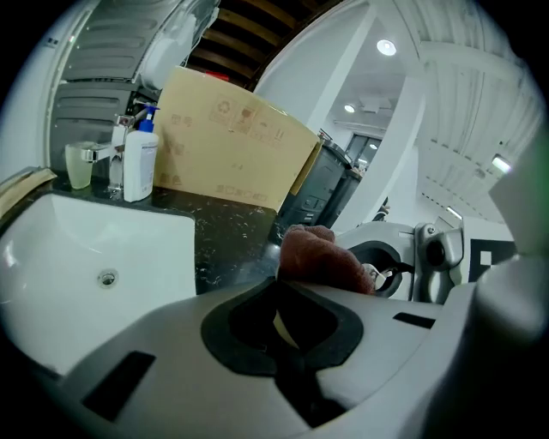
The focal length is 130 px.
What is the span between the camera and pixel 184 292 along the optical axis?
13.5cm

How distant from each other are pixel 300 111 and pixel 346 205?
3.151 ft

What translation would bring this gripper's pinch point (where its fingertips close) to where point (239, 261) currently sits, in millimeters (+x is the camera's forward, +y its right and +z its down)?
(110, -71, 26)

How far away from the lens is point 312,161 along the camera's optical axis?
1.640 ft

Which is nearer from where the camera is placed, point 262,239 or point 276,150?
point 262,239

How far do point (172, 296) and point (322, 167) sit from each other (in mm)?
1075

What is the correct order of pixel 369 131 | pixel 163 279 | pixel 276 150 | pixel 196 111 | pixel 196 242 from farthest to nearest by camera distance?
1. pixel 369 131
2. pixel 276 150
3. pixel 196 111
4. pixel 196 242
5. pixel 163 279

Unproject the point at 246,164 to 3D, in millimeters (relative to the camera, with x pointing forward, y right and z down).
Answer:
(395, -92, -173)

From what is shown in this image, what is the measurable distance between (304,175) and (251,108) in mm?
331

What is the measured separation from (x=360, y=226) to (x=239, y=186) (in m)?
0.398

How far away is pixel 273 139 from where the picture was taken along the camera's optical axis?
1.230 feet

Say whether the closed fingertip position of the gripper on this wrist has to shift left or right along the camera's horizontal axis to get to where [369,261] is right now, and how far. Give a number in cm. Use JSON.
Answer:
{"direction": "right", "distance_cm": 9.1}

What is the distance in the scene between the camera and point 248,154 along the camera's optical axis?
376 millimetres

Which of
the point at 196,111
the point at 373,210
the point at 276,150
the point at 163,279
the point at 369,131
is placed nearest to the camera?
the point at 163,279

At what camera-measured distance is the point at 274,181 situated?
0.488 meters

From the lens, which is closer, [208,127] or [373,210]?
[208,127]

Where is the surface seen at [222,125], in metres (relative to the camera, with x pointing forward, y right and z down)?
(0.291, -0.141, -0.248)

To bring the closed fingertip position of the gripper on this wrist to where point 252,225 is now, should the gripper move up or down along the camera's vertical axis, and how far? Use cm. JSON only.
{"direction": "up", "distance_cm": 3.4}

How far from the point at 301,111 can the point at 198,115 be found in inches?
24.59

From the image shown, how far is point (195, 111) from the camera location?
9.35 inches

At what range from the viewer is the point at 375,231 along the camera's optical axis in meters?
0.112

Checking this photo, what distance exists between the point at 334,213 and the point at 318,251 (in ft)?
5.074

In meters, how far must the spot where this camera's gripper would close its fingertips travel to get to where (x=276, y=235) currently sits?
0.246

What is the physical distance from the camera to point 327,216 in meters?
1.536

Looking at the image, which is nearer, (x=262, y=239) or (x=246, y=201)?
(x=262, y=239)

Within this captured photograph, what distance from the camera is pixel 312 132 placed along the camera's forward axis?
16.19 inches

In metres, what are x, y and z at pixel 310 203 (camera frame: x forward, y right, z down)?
(1.084, 0.306, -0.122)
